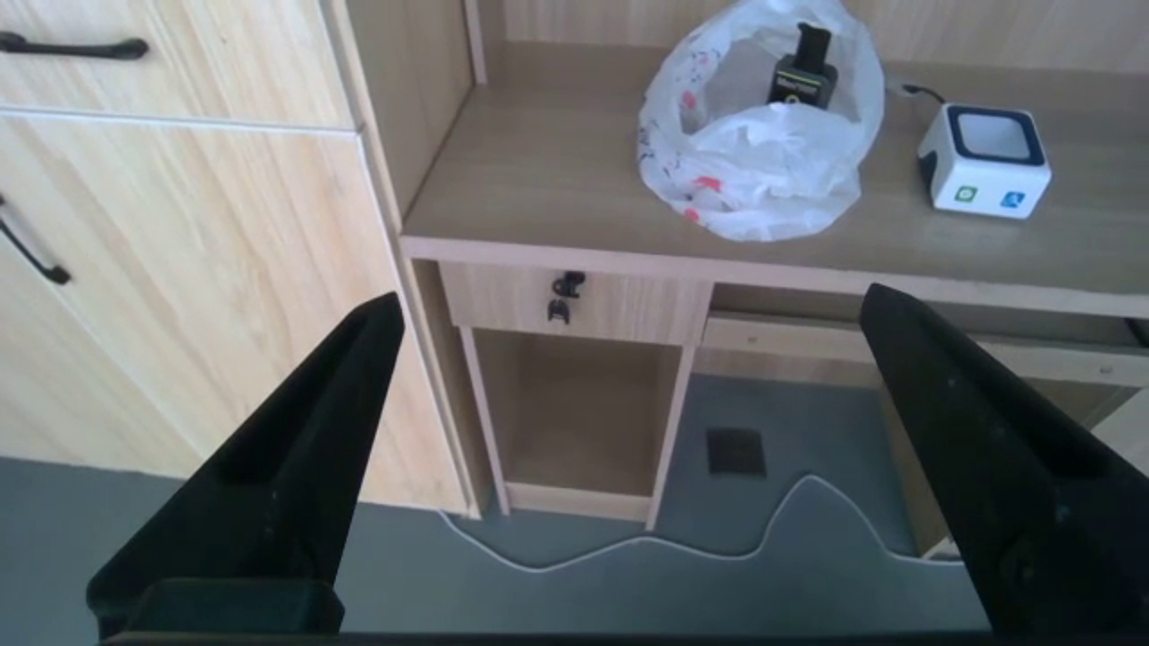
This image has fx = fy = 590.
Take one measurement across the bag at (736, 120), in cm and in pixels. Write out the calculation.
True span ~ 22.1 cm
Endpoints: (640, 120), (880, 120)
Span in the image = 880 - 640 = 240 px
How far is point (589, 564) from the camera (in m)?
0.963
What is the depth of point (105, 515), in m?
0.972
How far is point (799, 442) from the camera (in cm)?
109.9
